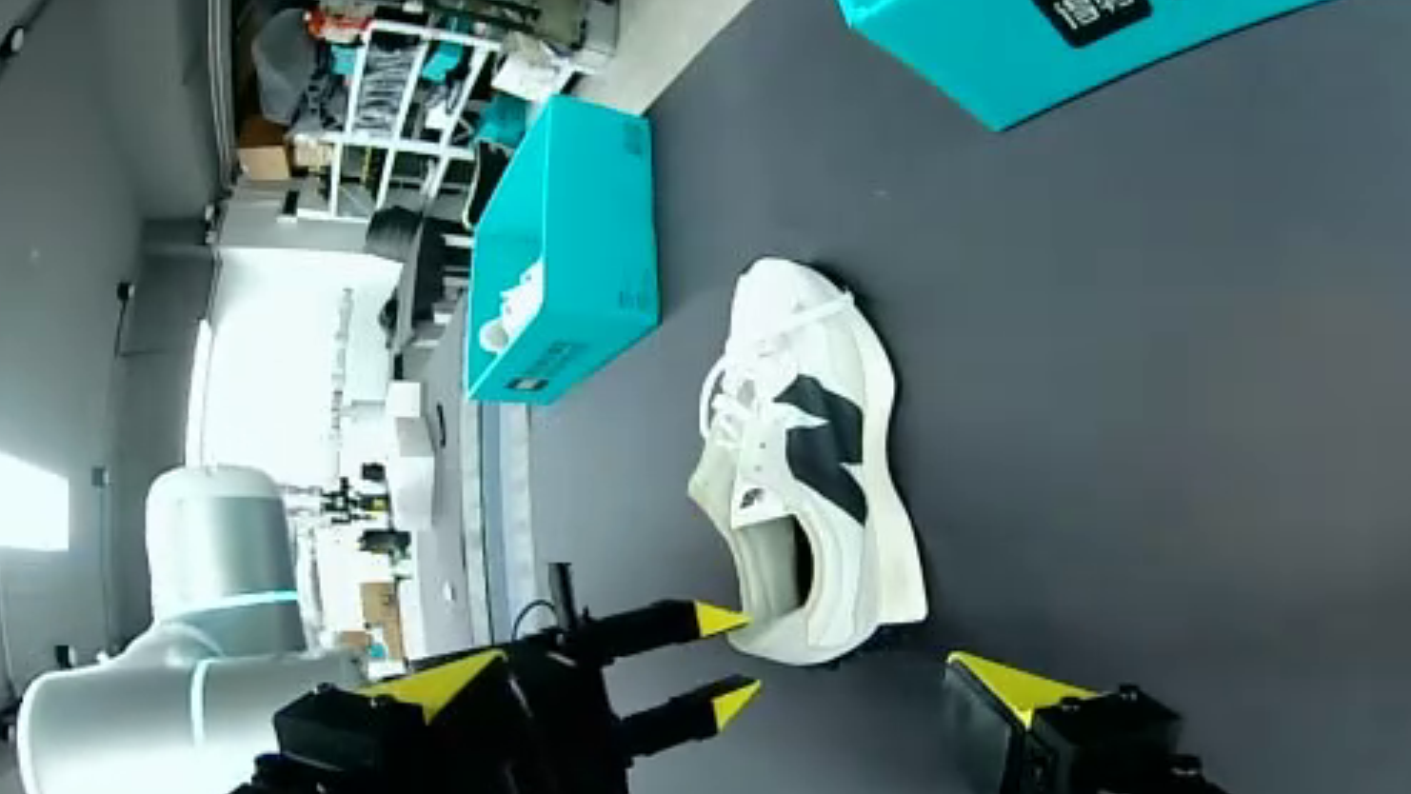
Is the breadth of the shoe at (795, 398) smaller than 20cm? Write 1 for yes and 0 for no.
1
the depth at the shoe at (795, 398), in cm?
About 37.2cm.
